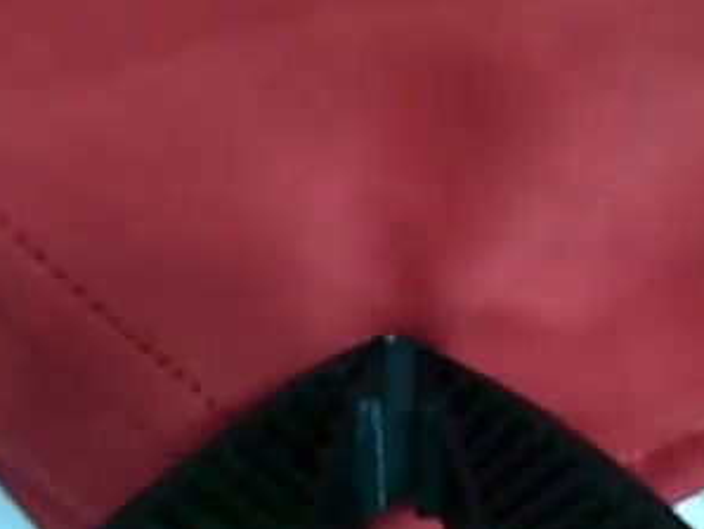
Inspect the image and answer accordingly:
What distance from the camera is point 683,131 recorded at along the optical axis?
0.385 ft

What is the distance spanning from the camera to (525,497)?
0.311ft

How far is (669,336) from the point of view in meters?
0.128

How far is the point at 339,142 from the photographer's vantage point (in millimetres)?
115

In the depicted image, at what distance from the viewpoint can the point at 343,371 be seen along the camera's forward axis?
0.380 ft

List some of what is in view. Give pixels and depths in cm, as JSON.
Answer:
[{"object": "red shirt", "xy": [490, 10], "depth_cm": 11.1}]

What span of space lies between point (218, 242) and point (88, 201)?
0.046 ft

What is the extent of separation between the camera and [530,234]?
0.120m

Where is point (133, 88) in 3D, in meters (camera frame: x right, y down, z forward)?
(-0.022, -0.018, 0.112)

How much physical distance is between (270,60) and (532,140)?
3.0 centimetres

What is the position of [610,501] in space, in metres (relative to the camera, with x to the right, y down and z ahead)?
(0.023, 0.021, 0.092)

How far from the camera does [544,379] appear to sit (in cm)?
12.9

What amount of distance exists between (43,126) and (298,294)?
0.032 metres

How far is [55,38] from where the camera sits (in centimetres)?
11.0

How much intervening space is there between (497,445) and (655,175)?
3.8 centimetres
